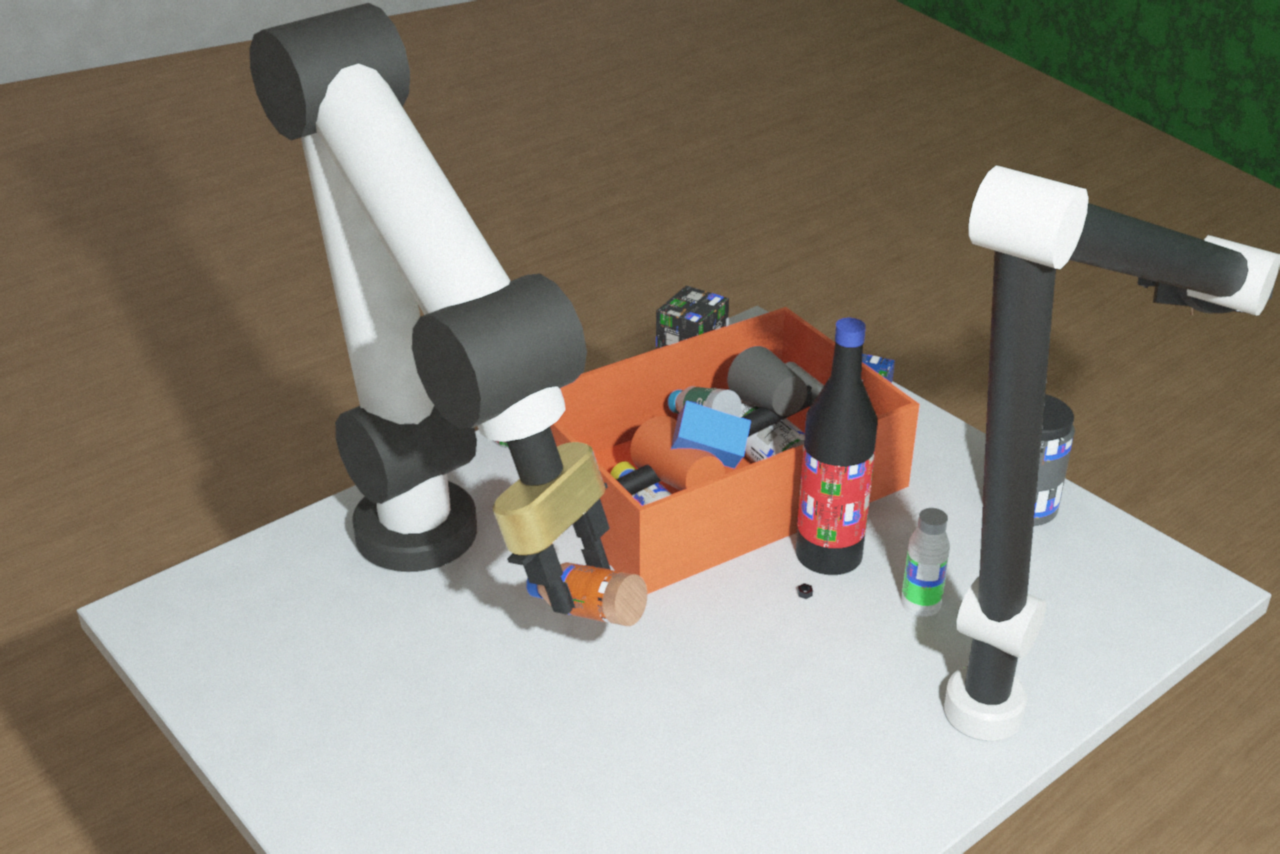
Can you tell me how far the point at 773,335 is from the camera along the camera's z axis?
1.91m

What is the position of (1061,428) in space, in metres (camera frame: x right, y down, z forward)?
(0.467, 0.002, 1.649)

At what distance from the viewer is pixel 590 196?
12.704ft

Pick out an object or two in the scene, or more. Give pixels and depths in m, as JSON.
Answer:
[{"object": "block", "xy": [711, 433], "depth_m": 1.654}]

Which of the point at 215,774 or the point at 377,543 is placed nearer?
the point at 215,774

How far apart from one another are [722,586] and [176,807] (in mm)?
1039

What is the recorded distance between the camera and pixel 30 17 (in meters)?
4.44

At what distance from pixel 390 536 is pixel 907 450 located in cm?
60.7

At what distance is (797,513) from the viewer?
1.70 metres

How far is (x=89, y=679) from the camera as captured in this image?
242.6 cm

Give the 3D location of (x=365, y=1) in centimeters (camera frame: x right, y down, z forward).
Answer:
(-90.6, -140.5, 491.8)

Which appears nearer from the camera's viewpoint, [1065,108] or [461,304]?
[461,304]

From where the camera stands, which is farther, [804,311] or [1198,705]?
[804,311]

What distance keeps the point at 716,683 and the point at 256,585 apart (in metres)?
0.52

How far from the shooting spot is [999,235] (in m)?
1.05

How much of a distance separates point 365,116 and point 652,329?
196.9 centimetres

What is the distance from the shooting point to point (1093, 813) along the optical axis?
7.217 ft

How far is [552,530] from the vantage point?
1.37m
